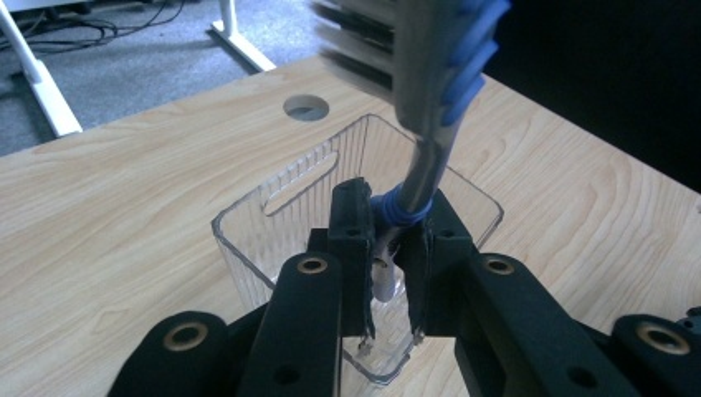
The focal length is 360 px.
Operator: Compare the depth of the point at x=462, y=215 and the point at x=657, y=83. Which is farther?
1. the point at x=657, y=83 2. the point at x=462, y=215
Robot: 1
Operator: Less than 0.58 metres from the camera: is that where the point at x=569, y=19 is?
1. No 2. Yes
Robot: 1
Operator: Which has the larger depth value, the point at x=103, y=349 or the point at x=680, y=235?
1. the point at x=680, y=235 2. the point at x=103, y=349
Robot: 1
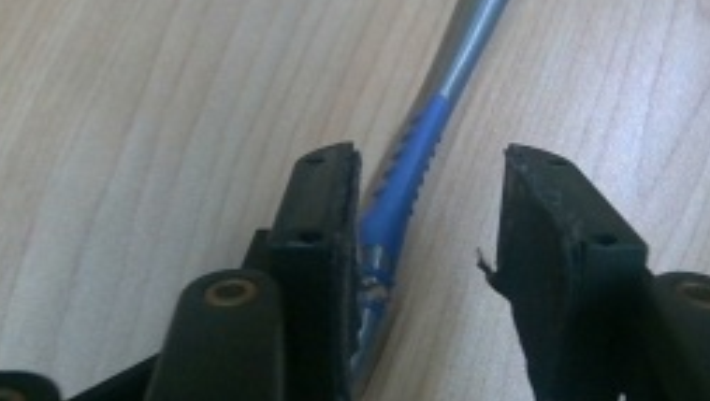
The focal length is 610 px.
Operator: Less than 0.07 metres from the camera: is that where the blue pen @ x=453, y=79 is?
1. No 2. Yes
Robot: 1
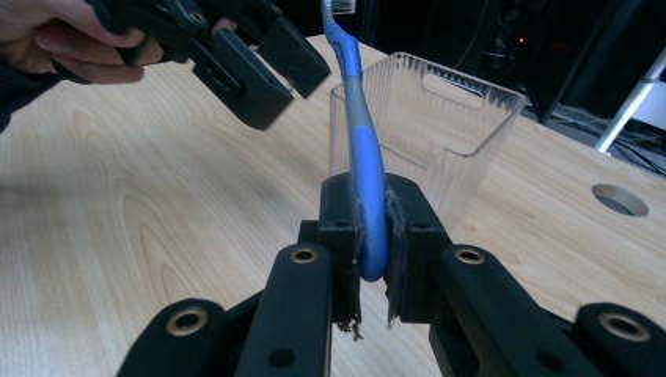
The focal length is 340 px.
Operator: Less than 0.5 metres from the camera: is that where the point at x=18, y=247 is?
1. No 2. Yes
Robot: 2
